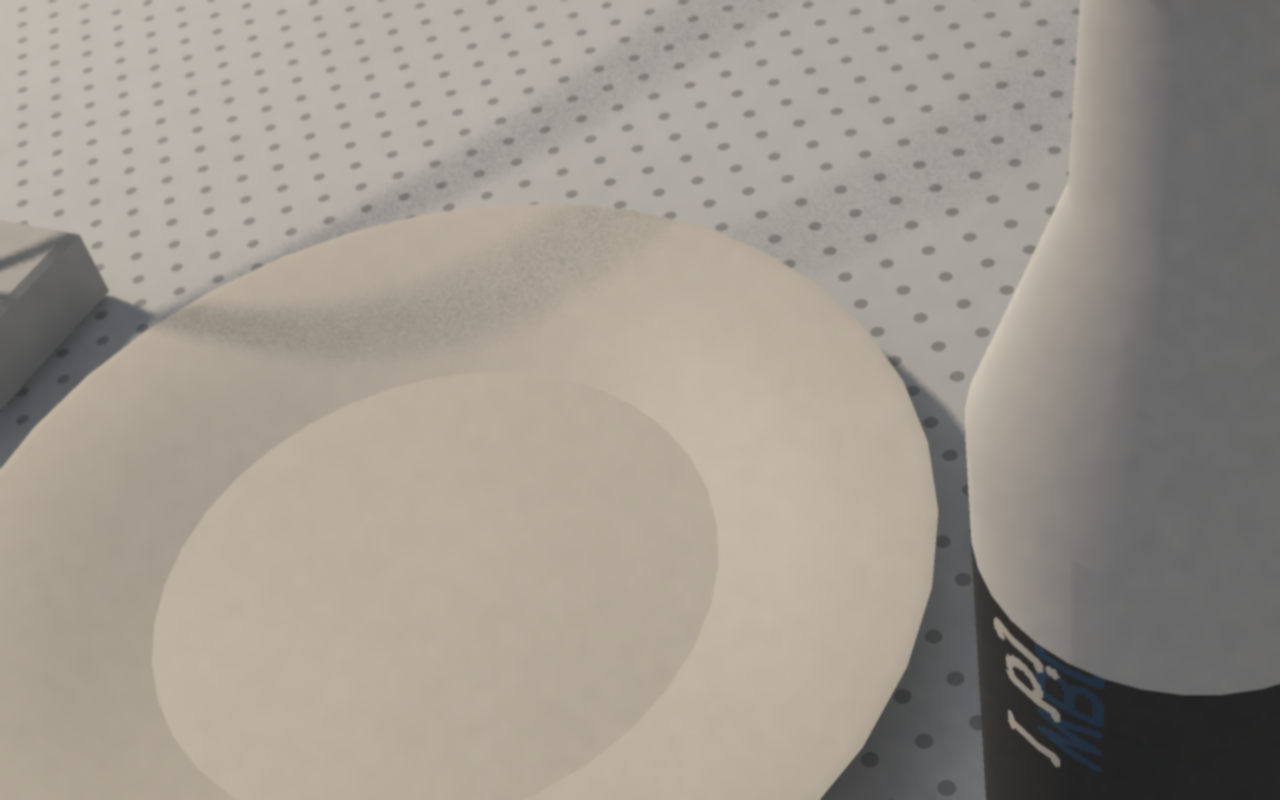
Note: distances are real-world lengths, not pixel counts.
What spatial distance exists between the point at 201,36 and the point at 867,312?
30.2 cm

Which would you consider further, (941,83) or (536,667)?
(941,83)

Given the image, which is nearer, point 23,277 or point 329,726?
point 329,726

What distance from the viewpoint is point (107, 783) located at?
37.9cm

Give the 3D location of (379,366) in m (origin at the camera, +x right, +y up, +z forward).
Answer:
(-0.072, 0.009, 0.468)

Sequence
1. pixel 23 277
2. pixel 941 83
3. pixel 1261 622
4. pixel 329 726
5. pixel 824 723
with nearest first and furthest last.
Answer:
pixel 1261 622 < pixel 824 723 < pixel 329 726 < pixel 23 277 < pixel 941 83

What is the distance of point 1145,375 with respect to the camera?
0.201 meters

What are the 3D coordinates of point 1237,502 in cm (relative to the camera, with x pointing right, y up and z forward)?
(7.2, -1.2, 20.4)

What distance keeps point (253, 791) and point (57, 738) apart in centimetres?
5.0

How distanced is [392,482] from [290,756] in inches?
3.27

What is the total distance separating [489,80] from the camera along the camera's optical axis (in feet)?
1.877

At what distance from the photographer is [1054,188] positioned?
48.2 cm

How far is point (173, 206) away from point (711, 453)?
22.7cm

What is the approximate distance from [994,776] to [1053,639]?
5.7cm

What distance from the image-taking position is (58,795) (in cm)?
37.5

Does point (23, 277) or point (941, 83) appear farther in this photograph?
point (941, 83)

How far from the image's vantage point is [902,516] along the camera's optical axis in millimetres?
382

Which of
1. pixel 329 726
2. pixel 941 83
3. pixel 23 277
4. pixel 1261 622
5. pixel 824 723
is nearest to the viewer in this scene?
pixel 1261 622

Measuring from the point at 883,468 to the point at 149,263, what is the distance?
0.260 m

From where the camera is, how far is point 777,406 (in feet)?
1.387

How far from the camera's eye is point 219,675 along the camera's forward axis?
15.88 inches

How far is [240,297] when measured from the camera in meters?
0.481

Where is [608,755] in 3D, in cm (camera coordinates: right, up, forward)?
(-0.7, -7.7, 36.7)
